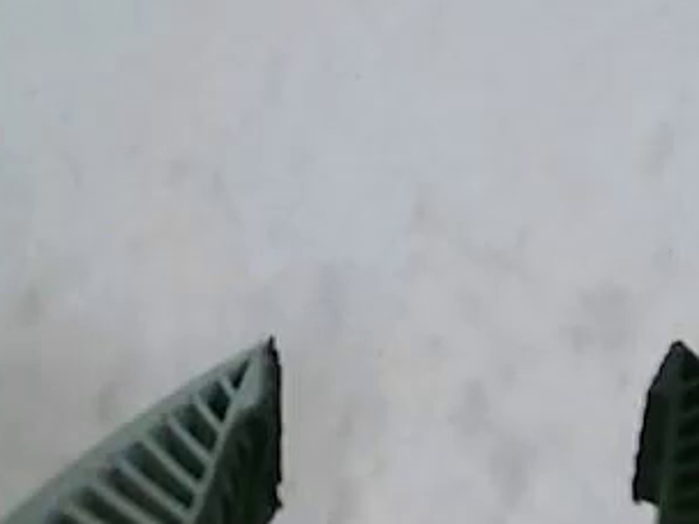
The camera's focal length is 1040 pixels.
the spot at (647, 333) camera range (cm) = 22.4
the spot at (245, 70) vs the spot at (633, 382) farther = spot at (245, 70)
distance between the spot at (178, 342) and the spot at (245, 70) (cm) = 8.0
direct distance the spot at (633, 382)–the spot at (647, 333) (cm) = 1.2
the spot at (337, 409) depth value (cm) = 21.8
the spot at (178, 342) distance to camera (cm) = 22.8
